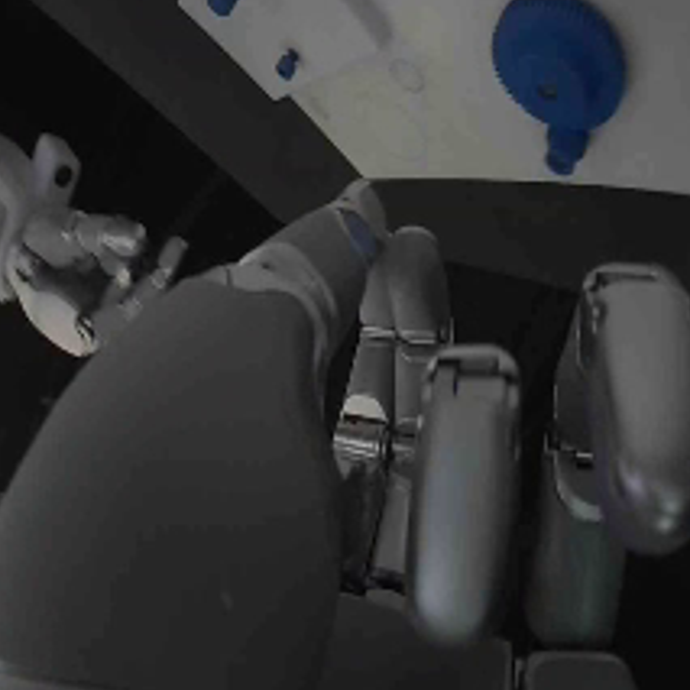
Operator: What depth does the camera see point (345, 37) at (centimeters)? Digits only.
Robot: 24.0
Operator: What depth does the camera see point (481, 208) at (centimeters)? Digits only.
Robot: 34.0
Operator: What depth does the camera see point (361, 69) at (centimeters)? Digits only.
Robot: 28.1
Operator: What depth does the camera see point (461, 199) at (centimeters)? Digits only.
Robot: 34.6
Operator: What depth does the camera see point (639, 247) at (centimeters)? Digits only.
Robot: 24.5
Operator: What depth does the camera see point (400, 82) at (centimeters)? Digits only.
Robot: 26.9
